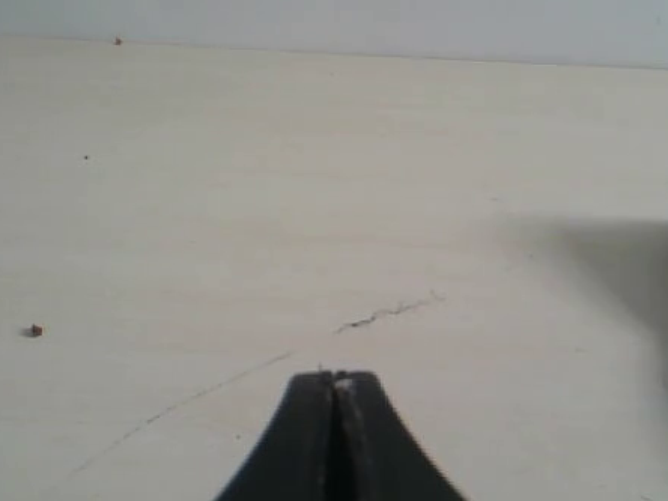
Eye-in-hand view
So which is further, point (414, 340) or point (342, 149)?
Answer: point (342, 149)
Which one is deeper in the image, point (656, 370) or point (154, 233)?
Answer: point (154, 233)
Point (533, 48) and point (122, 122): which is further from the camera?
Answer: point (533, 48)
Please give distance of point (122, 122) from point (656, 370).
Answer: about 397mm
